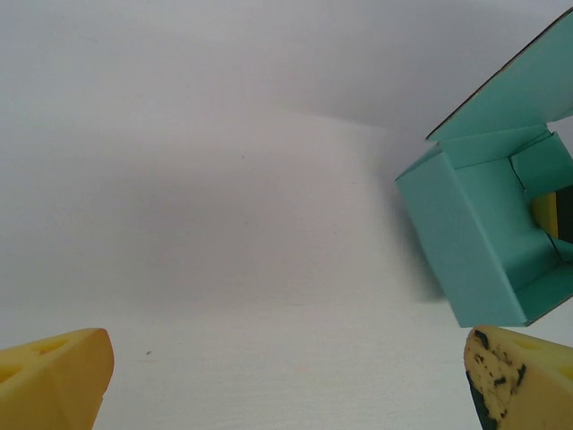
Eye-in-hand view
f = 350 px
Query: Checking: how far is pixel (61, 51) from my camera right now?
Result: 22.5 centimetres.
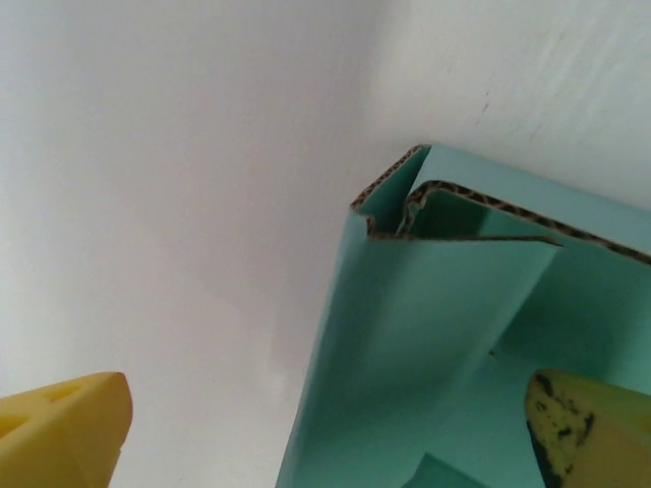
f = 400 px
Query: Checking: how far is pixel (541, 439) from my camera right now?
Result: 8.7 centimetres.
